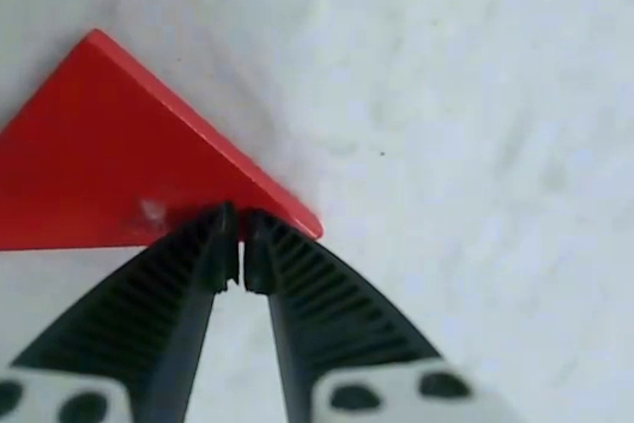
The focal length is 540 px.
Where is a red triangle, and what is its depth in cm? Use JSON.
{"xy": [106, 161], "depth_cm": 12.0}
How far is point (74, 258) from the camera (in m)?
0.133
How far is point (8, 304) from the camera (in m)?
0.137
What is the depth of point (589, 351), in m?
0.145
